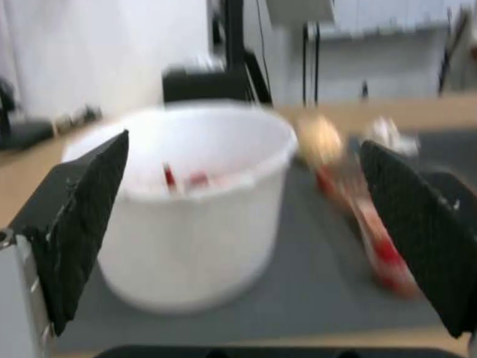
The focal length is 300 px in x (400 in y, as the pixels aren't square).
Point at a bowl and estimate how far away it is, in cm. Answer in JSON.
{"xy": [195, 199], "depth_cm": 22.9}
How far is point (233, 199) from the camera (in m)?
0.240
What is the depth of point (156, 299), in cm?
26.7
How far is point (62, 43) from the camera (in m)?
0.820
